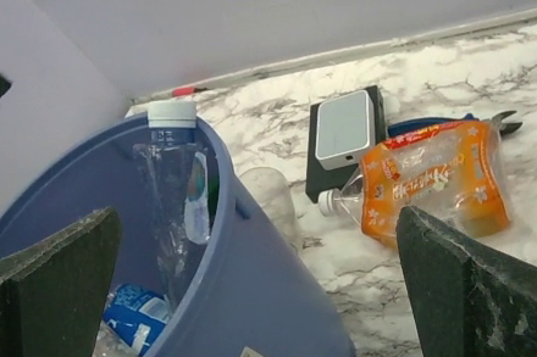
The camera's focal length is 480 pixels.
(1) Say whether the white cap at (166, 113) appears up or down from the blue bin at (253, 324) in the image.
Solution: Up
(2) In the picture, would the blue bin at (253, 324) be moved right or left to get to the white cap at (166, 113)?
Solution: Left
(3) Moving the gripper 6 centimetres ahead, are its fingertips left short of the white cap at (166, 113)? Answer yes or no.
Solution: Yes
